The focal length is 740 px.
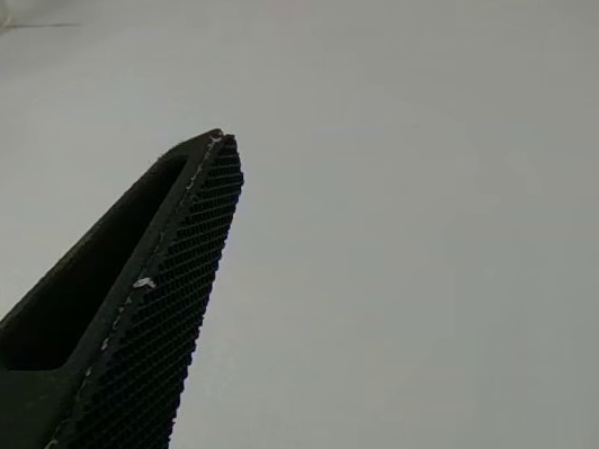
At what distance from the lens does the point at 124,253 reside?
0.335 feet

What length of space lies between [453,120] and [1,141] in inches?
9.05

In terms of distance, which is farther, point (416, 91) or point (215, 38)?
point (215, 38)

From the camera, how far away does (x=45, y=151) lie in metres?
0.397

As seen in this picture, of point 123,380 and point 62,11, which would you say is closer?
point 123,380

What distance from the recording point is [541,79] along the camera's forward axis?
0.379 metres

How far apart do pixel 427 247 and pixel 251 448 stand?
0.105 meters

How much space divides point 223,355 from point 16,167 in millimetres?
173

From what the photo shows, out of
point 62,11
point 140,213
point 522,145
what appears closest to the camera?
point 140,213

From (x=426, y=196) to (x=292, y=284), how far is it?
0.072 m

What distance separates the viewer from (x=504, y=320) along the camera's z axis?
0.867 ft

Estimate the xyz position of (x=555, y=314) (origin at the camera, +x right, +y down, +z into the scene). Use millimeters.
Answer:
(94, 34, 261)

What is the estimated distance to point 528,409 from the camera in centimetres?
23.5

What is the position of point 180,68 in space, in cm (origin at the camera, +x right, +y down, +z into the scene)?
(-6.6, -9.1, 44.2)

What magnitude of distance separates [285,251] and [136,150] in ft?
0.376

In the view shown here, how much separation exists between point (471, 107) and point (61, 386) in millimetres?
319

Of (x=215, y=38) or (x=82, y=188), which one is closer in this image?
(x=82, y=188)

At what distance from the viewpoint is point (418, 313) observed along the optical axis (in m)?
0.274

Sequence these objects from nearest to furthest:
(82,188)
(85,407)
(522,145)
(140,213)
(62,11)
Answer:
(85,407) → (140,213) → (522,145) → (82,188) → (62,11)

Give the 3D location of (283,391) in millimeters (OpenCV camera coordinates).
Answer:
(-4, 56, 261)

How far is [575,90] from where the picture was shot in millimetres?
367

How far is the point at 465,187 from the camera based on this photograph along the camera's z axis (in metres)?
0.324

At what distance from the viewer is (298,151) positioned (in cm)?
36.4
